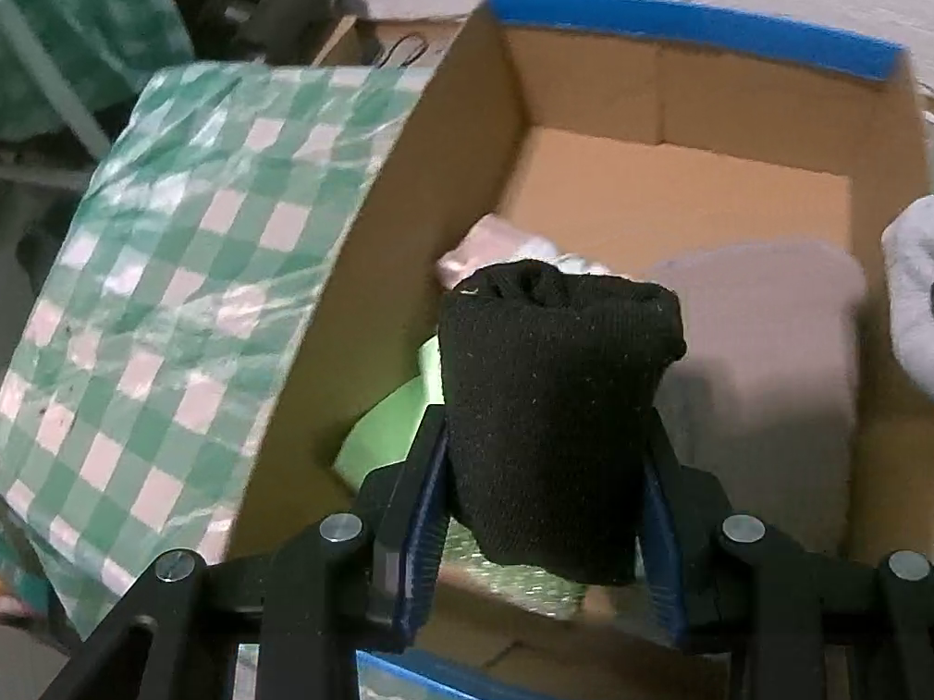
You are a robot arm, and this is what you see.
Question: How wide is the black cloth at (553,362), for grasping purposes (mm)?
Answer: 39

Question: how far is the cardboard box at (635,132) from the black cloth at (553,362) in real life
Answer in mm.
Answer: 272

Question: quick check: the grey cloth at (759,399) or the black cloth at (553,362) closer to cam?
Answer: black cloth

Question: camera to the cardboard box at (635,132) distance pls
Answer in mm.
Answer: 344

